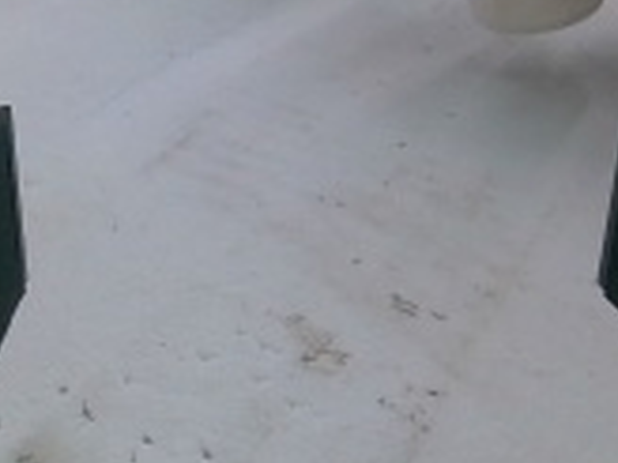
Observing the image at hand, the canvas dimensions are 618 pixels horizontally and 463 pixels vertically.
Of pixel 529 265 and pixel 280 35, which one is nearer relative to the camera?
pixel 529 265

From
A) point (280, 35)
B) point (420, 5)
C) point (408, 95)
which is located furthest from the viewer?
point (420, 5)

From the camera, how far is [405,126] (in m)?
0.313

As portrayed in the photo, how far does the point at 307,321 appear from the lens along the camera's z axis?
0.750ft

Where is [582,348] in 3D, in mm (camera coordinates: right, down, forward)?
(74, 31, 233)

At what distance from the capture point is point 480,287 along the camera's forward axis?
0.247 m

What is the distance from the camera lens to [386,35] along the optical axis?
0.372 metres

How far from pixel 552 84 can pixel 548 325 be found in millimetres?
148

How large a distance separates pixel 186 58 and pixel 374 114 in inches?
3.27

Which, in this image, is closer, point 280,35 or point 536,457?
point 536,457

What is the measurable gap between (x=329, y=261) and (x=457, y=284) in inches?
1.49

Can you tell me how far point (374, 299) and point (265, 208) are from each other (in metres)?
0.050

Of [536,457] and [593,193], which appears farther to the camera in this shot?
[593,193]

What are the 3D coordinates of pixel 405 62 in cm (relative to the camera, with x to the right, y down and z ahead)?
(4.1, -7.4, 35.4)

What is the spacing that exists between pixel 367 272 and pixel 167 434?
0.080 metres

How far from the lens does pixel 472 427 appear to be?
0.681 ft

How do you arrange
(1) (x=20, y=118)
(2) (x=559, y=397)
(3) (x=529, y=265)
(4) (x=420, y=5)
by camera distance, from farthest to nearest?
(4) (x=420, y=5) > (1) (x=20, y=118) > (3) (x=529, y=265) > (2) (x=559, y=397)

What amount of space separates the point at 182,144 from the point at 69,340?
96 millimetres

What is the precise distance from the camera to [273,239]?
25.3 centimetres

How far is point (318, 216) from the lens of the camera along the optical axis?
0.866ft

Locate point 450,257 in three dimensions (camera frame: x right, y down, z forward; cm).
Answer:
(4.2, 0.7, 25.6)

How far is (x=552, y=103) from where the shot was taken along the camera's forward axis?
0.340 m

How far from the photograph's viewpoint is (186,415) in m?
0.200
